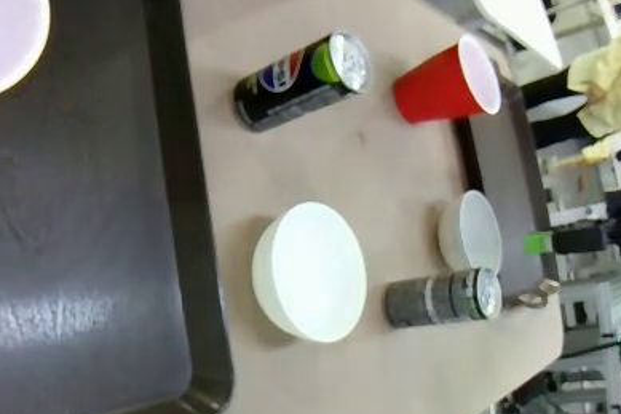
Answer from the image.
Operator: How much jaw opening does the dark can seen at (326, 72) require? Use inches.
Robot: Just about 1.9 inches.
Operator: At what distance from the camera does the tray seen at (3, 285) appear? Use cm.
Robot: The tray seen at (3, 285) sits about 32.3 centimeters away.
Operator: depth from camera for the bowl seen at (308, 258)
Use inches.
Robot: 17.7 inches or so.
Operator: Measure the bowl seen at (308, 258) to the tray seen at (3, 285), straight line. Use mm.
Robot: About 229 millimeters apart.
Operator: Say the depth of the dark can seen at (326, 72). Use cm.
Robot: 40.9 centimeters from the camera.
